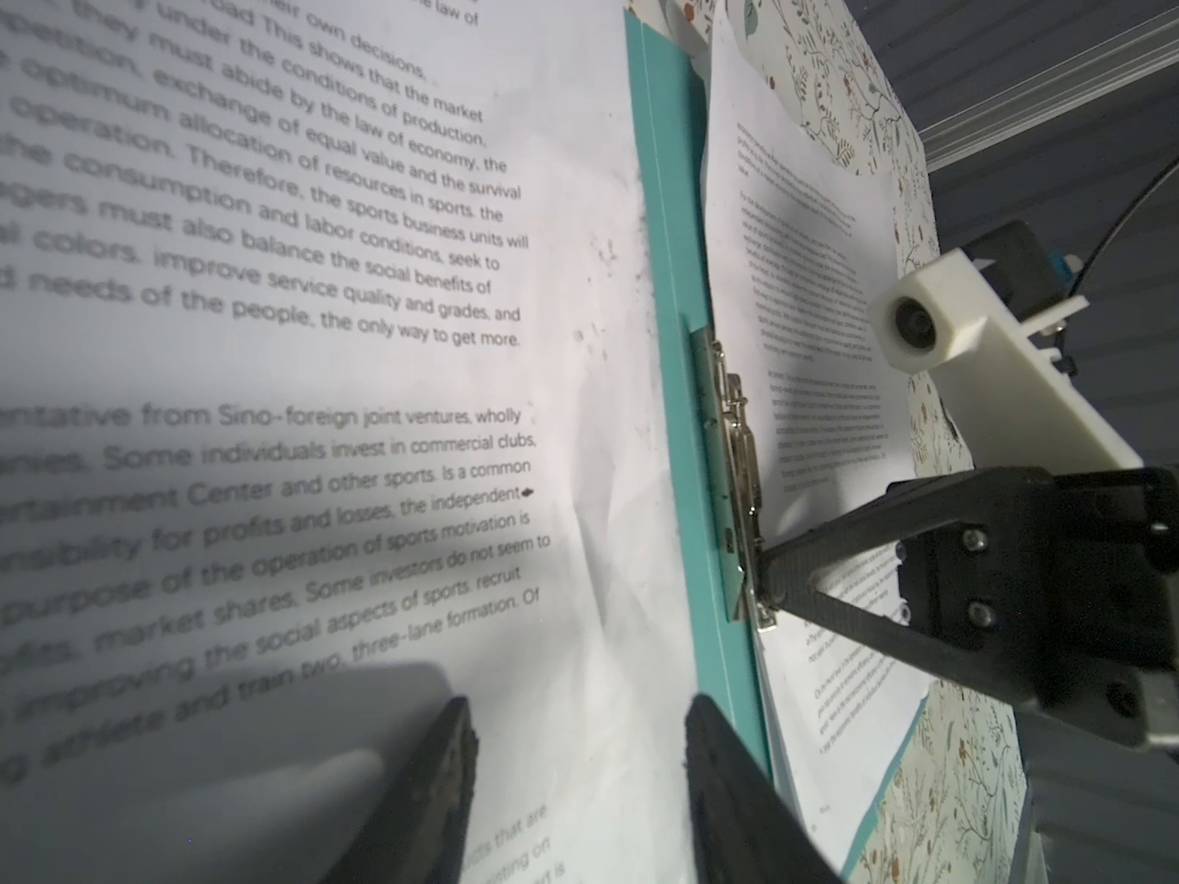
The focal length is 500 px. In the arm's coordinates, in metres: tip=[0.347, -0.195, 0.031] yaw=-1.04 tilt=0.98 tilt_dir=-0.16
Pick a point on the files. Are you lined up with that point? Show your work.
Files: pixel (328, 306)
Going straight down, the gripper lands at: (517, 711)
Error right in the image ~ -0.046 m
Error up in the image ~ 0.071 m
Image right, in the arm's axes = (cos(yaw), sin(yaw)) = (cos(-1.04), sin(-1.04)) = (0.506, -0.862)
Image up, in the arm's axes = (-sin(yaw), cos(yaw)) = (0.862, 0.506)
Move = error right * image right + error up * image up = -0.046 * (0.506, -0.862) + 0.071 * (0.862, 0.506) = (0.038, 0.076) m
New position = tip + move = (0.347, -0.195) + (0.038, 0.076) = (0.385, -0.119) m
Distance to move = sqrt(0.038**2 + 0.076**2) = 0.085 m
Lined up (within 0.02 m)? 0.085 >= 0.02, so no
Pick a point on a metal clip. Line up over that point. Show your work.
Metal clip: pixel (733, 428)
Going straight down, the gripper lands at: (517, 711)
Error right in the image ~ 0.088 m
Error up in the image ~ 0.073 m
Image right, in the arm's axes = (cos(yaw), sin(yaw)) = (cos(-1.04), sin(-1.04)) = (0.506, -0.862)
Image up, in the arm's axes = (-sin(yaw), cos(yaw)) = (0.862, 0.506)
Move = error right * image right + error up * image up = 0.088 * (0.506, -0.862) + 0.073 * (0.862, 0.506) = (0.107, -0.039) m
New position = tip + move = (0.347, -0.195) + (0.107, -0.039) = (0.454, -0.234) m
Distance to move = sqrt(0.107**2 + (-0.039)**2) = 0.114 m
Lined up to begin with (within 0.02 m)? 0.114 >= 0.02, so no
